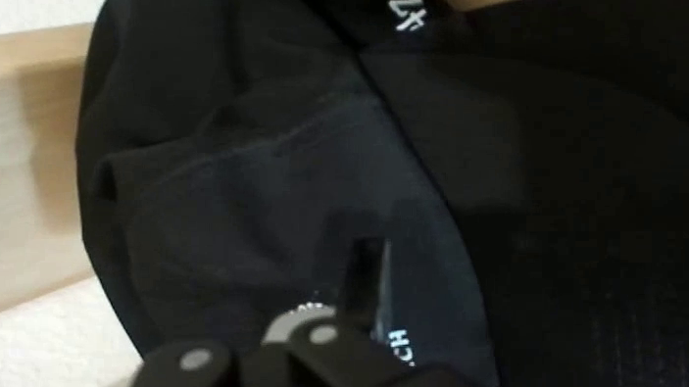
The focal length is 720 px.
Operator: Work out how far point (20, 89) is from the camera's viewpoint.
Robot: 0.279 m
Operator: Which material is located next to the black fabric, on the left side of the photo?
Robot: Pale, light-coloured wood.
Operator: Determine whether point (34, 299) is positioned farther from the camera than point (424, 67). Reply YES or NO.
Robot: YES
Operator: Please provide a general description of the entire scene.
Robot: The view is dominated by dark, black fabric with visible seams, folds and some partial white lettering. Along the left side, a pale wooden surface and a whitish textured area can be seen. Dark mechanical parts, apparently belonging to the gripper, extend into the view from the bottom edge.
Operator: Distance from camera to the point seen at (623, 123): does it exceed 0.1 m? Reply YES or NO.
Robot: YES
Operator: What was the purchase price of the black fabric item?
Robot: The price cannot be determined from the photo.
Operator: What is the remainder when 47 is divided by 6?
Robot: The remainder is 5.
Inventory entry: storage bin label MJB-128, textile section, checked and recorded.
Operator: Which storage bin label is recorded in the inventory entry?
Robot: The recorded storage bin label is MJB-128.
